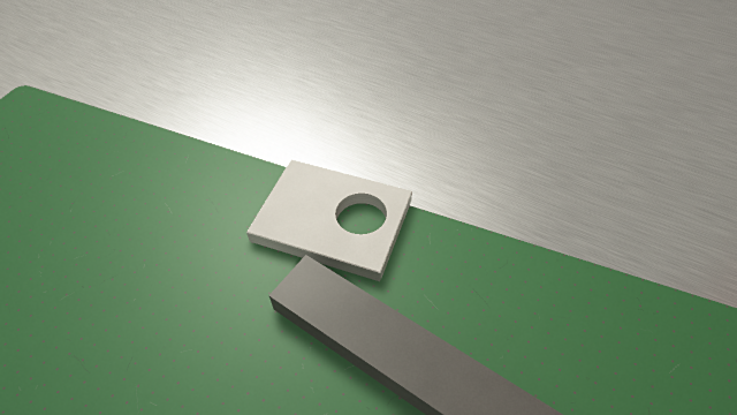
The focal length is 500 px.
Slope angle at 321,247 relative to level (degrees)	1
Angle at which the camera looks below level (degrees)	52
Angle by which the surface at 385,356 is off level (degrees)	0
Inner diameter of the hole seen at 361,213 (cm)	3.0
